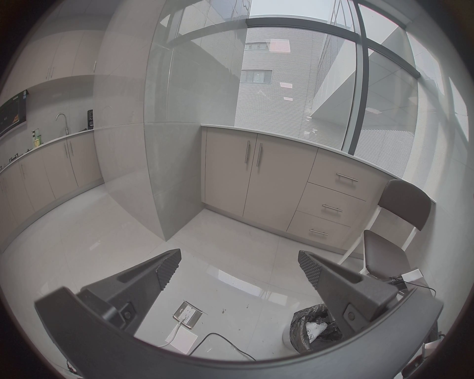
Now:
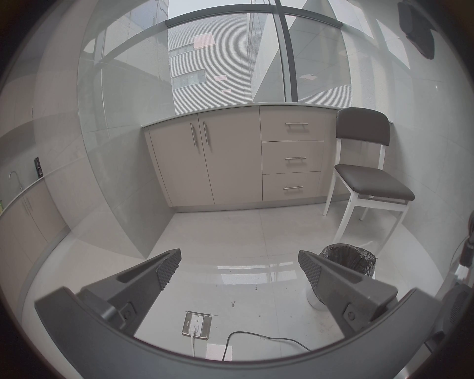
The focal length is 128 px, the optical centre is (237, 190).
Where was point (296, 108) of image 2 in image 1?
[352, 162]
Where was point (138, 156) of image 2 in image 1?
[190, 152]
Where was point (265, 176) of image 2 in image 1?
[298, 212]
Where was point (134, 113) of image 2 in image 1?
[198, 111]
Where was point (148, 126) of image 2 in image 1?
[207, 127]
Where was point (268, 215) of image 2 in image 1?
[285, 246]
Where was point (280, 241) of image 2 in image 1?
[285, 275]
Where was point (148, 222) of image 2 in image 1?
[179, 211]
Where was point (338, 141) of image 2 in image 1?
[378, 208]
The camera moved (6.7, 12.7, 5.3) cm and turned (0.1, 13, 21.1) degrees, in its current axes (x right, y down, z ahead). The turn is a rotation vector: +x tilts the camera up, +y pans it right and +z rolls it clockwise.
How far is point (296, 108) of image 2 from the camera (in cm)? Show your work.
Match in image 1: (352, 162)
Lens distortion: too large to triangulate
Depth by eye ≈ 65.0 cm
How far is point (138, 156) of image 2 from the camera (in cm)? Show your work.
Match in image 1: (190, 152)
Lens distortion: too large to triangulate
Depth by eye ≈ 68.5 cm
